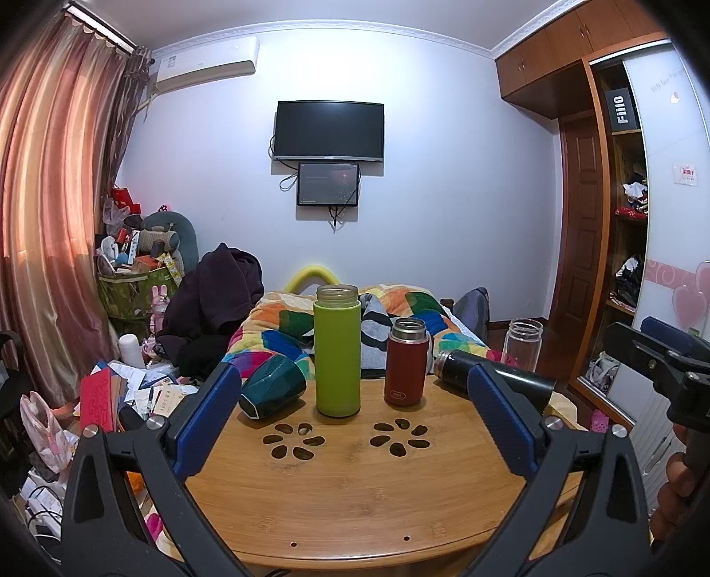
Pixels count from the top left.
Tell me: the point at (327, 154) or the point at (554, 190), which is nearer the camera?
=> The point at (327, 154)
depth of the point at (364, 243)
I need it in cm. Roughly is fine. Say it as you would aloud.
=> One hundred eighty-eight centimetres
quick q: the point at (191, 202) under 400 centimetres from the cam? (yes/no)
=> Yes
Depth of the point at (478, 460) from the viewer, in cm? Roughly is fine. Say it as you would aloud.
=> Twenty-five centimetres
